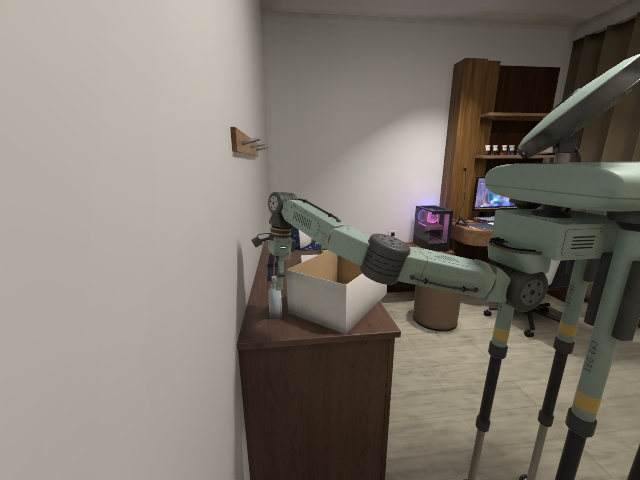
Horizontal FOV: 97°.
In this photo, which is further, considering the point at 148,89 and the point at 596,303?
the point at 596,303

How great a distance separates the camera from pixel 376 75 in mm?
2598

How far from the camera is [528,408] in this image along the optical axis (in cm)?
158.7

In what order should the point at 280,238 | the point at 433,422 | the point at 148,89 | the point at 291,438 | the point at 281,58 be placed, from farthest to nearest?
the point at 281,58, the point at 433,422, the point at 291,438, the point at 280,238, the point at 148,89

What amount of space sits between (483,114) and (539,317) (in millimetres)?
1875

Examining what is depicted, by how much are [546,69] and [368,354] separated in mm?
3392

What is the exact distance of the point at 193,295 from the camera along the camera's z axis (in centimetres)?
46.5

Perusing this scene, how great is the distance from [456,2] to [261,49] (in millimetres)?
1596

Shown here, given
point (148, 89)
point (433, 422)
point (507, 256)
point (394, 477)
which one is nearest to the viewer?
point (148, 89)

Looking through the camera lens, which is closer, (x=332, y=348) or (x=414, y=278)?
(x=414, y=278)

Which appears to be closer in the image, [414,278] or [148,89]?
[148,89]

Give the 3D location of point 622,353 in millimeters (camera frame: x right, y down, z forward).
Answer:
(2157, 809, 2036)

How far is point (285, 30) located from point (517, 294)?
2.698m

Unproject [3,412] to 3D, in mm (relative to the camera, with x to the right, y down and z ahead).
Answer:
(-171, 93, 155)

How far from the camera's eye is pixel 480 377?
181.8 centimetres

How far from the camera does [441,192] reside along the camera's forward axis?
294.1 centimetres

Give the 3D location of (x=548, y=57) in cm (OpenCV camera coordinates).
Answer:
(218.8, -174.8, 273.4)

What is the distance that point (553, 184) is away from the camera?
62.2cm

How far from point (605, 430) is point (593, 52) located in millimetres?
3057

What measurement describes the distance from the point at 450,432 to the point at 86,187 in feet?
5.918

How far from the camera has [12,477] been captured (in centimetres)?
15.8

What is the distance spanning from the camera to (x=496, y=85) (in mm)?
2611

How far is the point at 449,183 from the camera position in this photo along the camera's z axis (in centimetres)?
279.1
